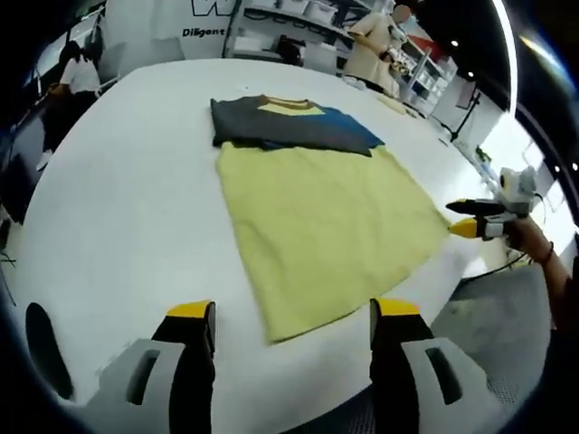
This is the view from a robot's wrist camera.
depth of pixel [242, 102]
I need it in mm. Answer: 325 millimeters
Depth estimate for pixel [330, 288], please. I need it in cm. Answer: 15.8 centimeters
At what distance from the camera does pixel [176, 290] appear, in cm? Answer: 12.1 centimeters
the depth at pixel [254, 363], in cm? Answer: 10.6 centimeters
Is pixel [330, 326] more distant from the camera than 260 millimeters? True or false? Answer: false
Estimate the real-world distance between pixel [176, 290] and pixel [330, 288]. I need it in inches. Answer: 5.0 inches
